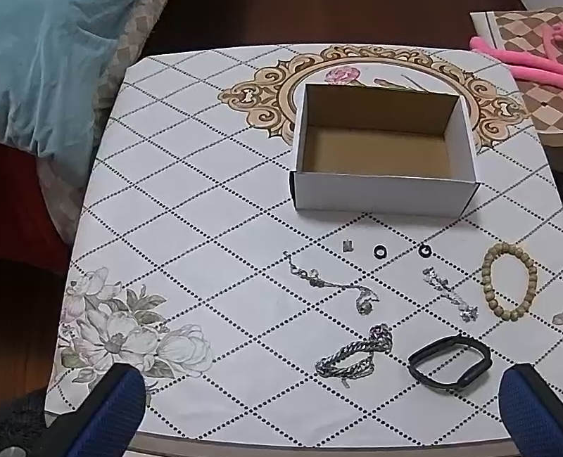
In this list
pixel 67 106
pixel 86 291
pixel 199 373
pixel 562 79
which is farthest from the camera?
pixel 562 79

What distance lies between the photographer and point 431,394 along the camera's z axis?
14.03 inches

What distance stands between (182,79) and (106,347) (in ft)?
1.192

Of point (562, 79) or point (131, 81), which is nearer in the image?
point (131, 81)

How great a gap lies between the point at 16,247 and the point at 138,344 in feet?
1.347

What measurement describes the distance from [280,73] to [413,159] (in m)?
0.217

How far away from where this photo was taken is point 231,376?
378 mm

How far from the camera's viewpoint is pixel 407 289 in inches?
15.98

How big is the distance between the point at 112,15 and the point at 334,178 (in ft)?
1.478

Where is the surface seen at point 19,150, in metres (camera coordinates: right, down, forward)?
(-0.352, -0.105, 0.495)

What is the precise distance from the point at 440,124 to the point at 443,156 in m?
0.039

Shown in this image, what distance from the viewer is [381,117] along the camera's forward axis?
18.84 inches

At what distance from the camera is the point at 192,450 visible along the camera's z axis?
1.141ft

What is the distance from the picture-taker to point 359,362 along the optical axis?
1.235 ft

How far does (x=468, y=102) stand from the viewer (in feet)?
1.695

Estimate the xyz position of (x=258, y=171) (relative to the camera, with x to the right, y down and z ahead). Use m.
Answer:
(-0.026, -0.064, 0.481)

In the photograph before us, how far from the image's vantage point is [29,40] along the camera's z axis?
1.435 ft

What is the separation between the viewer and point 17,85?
0.428 m

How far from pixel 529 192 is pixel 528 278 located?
0.112 meters

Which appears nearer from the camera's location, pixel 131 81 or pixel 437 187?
pixel 437 187

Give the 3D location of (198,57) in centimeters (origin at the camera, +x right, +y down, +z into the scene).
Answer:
(-12.2, -24.6, 58.2)

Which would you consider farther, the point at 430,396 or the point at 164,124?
the point at 164,124

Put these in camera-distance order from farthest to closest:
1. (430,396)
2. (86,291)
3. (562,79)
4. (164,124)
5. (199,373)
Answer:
(562,79), (164,124), (86,291), (199,373), (430,396)
